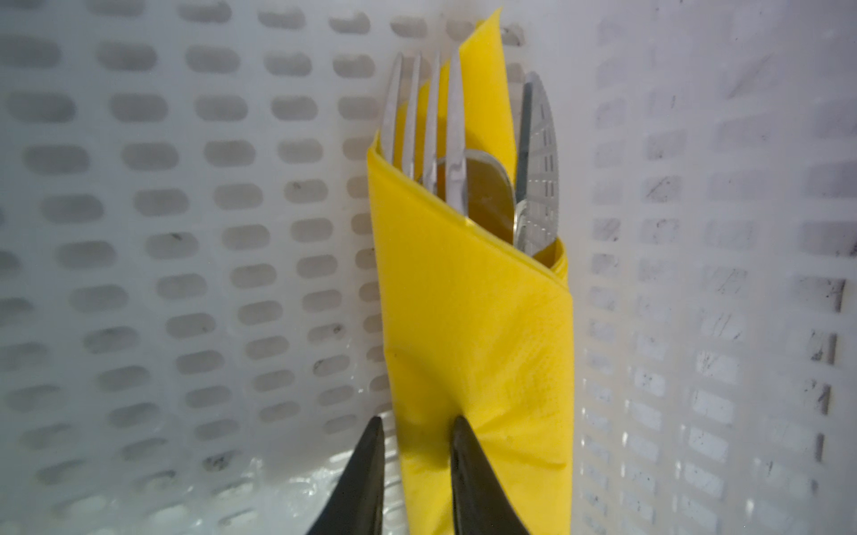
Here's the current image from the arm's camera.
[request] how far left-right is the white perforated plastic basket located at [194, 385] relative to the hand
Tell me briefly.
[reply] Just about 6.1 cm to the left.
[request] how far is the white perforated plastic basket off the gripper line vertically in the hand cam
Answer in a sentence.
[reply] Go 2.3 cm up.
